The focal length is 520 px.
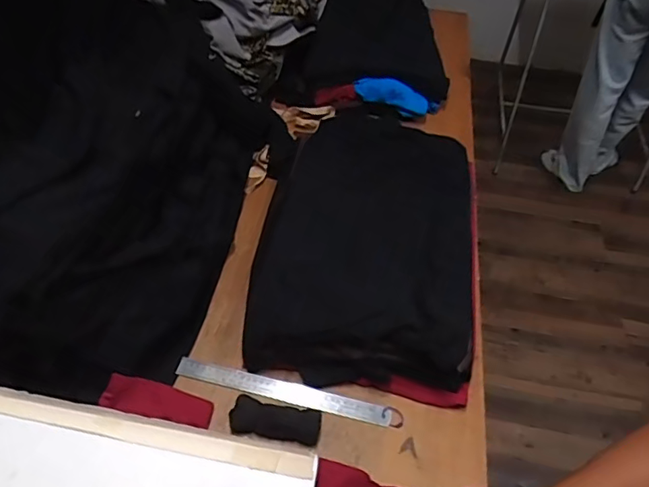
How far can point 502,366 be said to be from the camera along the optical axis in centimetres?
168.5

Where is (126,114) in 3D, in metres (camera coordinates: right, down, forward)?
(-0.273, -0.179, 0.713)

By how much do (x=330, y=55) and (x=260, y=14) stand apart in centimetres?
17.5

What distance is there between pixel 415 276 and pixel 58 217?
1.898 ft

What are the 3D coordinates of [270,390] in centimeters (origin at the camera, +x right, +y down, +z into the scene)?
(-8.0, 22.0, 77.0)

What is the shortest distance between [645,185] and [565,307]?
833mm

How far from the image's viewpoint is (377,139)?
39.70 inches

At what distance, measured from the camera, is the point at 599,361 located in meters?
1.717

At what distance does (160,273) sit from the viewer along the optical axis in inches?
27.93

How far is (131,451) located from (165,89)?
521 mm

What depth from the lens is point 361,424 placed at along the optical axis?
0.749 metres

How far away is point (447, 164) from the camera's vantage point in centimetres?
103.0

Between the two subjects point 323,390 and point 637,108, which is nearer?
point 323,390

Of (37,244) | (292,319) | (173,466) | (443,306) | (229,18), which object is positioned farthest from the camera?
(229,18)

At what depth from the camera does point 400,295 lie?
90.0 centimetres

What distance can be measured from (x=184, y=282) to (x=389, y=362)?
321 mm

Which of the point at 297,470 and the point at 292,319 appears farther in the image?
the point at 292,319

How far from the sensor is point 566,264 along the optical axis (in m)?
2.001

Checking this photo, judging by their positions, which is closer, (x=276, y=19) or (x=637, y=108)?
(x=276, y=19)

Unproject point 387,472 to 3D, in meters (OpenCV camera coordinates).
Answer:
(0.087, 0.315, 0.708)

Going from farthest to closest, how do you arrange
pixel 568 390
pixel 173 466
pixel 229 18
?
1. pixel 568 390
2. pixel 229 18
3. pixel 173 466

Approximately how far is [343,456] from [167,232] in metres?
0.397

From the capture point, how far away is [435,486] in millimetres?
697
